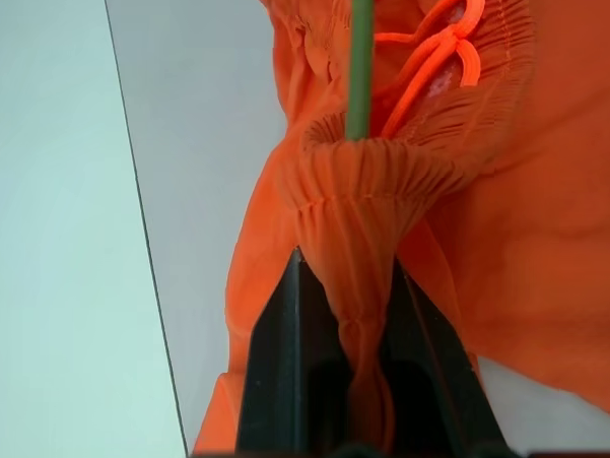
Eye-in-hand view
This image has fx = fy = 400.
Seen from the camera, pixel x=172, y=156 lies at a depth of 30.4 cm.
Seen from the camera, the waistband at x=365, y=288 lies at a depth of 6.3 cm.
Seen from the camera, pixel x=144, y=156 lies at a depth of 31.9 cm.
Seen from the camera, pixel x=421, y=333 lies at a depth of 6.2 cm.
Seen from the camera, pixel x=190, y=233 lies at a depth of 28.2 cm.
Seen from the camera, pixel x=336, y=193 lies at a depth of 6.2 cm.
